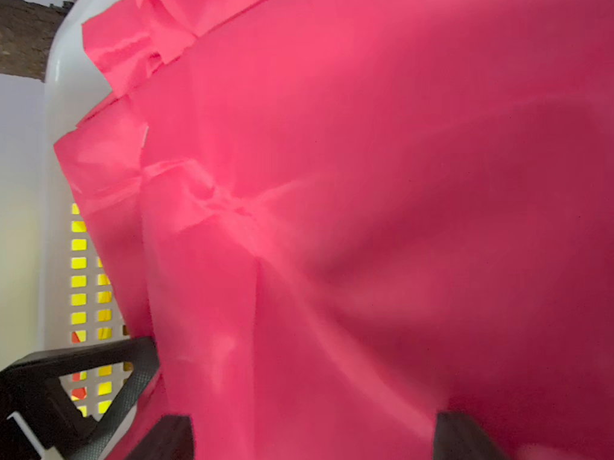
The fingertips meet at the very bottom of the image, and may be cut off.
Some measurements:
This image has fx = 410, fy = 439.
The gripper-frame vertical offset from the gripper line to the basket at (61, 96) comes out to 4 cm up.
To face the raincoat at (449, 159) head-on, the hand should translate 3 cm to the right and 6 cm up.
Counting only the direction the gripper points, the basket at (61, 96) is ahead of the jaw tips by 18 cm.
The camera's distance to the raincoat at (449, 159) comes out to 9 cm.
